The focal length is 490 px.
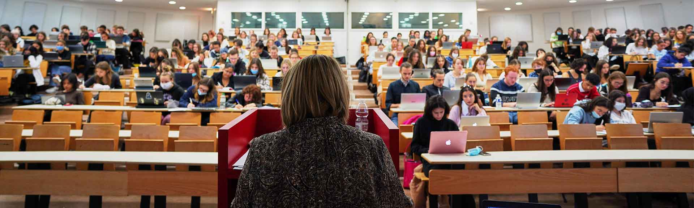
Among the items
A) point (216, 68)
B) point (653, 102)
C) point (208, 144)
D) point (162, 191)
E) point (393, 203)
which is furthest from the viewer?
point (216, 68)

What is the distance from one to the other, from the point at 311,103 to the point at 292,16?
16.6m

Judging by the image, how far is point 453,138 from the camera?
373cm

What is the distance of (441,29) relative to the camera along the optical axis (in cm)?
1695

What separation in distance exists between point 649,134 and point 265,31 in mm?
12296

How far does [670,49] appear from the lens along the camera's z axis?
11305 mm

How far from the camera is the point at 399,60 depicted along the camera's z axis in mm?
10672

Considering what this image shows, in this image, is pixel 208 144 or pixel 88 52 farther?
pixel 88 52

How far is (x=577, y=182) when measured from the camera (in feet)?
12.3

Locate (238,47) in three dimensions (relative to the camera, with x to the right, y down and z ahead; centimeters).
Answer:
(-255, -132, 1145)

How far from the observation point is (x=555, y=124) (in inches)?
245

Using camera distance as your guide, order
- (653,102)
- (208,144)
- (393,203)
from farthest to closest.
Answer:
(653,102), (208,144), (393,203)

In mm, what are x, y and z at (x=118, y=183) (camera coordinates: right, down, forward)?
(-1718, 599, 3648)

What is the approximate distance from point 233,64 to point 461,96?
14.3 feet

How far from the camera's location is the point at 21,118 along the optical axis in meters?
5.80

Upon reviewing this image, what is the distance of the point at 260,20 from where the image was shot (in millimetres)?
17375

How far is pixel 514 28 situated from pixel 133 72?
15.5m

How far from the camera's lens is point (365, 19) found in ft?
57.3

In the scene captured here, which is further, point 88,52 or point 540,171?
point 88,52

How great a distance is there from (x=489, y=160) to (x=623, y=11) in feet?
59.0

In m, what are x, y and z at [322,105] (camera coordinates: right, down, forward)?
(-0.06, 0.00, 1.29)

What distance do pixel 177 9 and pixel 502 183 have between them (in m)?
19.0

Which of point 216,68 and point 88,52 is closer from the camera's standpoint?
point 216,68
